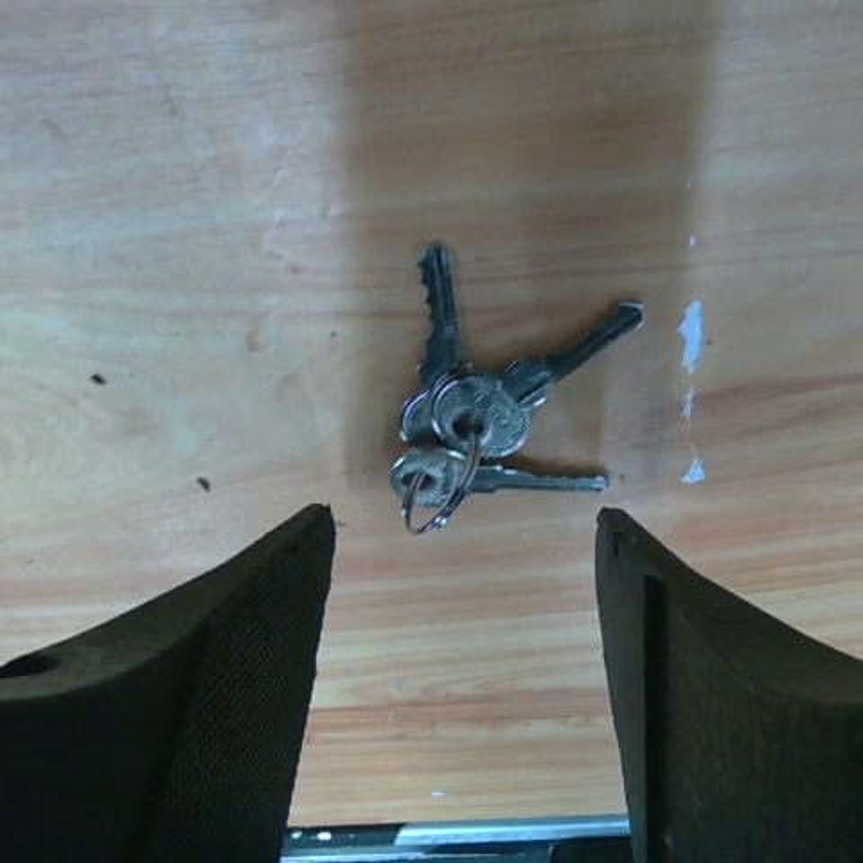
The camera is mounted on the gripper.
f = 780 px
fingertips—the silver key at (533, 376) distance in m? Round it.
From the end effector fingertips to the silver key at (533, 376) it is 0.03 meters.

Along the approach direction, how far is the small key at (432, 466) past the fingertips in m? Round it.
Ignoring sideways offset, the small key at (432, 466) is ahead of the fingertips along the tool axis by 0.01 meters.

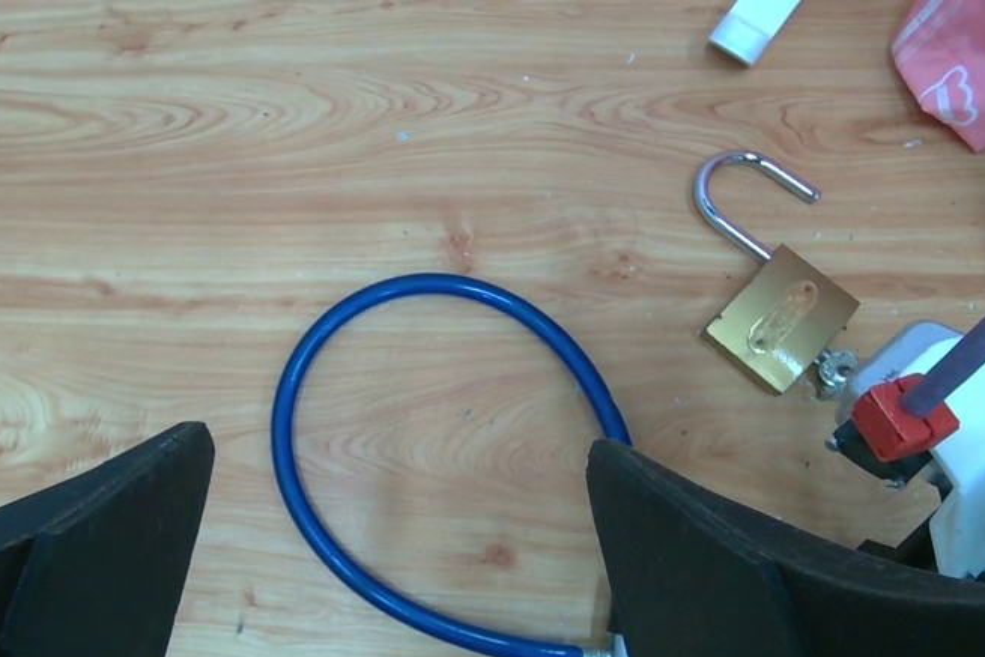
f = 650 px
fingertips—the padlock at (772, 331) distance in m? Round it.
From the end effector fingertips to the padlock at (772, 331) it is 0.27 meters.

